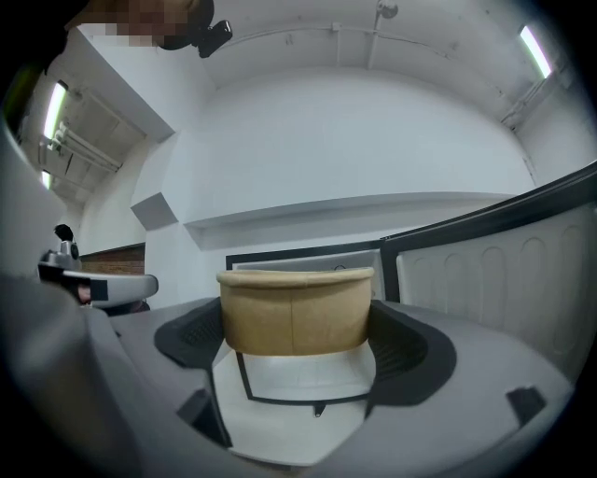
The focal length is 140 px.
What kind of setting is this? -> It is an indoor room with plain white walls and tube lights on the ceiling.
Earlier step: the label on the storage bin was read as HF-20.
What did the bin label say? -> HF-20
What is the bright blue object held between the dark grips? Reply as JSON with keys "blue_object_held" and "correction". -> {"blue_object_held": false, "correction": "The object between the dark grips is tan, not bright blue."}
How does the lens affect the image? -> Strong fisheye distortion, dark corners
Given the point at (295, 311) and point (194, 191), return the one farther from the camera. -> point (194, 191)
